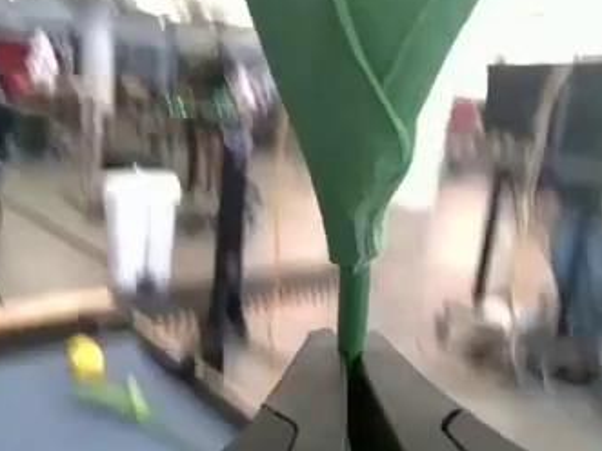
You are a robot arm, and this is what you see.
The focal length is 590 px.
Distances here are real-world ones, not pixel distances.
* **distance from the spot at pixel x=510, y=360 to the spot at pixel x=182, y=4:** 369 centimeters.
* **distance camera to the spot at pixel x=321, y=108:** 9 centimeters.
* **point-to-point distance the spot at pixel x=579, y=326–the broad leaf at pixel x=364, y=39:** 330 centimeters.
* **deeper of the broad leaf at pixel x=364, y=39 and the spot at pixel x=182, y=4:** The spot at pixel x=182, y=4.
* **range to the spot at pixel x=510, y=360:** 301 centimeters.
